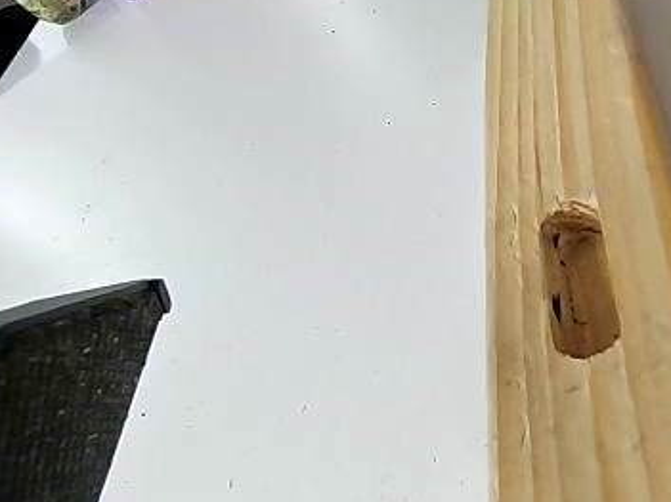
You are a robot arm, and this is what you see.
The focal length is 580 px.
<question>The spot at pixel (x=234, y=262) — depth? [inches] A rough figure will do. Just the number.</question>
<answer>8</answer>
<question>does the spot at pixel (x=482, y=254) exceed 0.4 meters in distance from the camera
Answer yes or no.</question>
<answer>No</answer>
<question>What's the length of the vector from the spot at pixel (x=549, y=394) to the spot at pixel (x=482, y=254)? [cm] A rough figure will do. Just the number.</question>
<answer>6</answer>
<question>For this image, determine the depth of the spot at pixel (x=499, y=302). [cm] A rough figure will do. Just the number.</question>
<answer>11</answer>
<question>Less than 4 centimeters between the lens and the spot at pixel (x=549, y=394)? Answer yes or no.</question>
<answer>No</answer>
